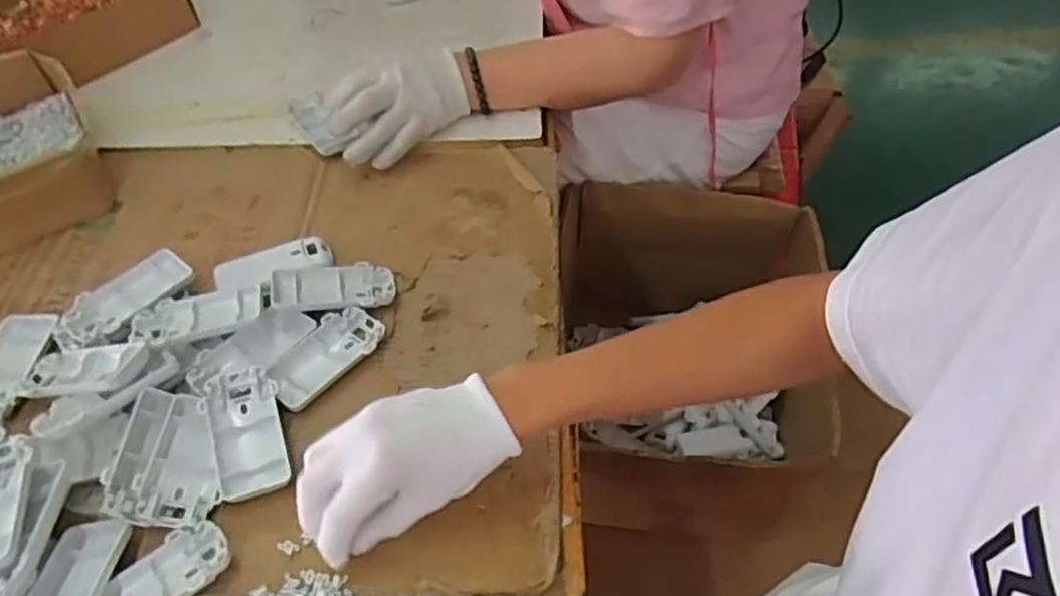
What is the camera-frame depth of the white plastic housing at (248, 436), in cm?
52.4
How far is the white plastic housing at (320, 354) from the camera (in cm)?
56.7
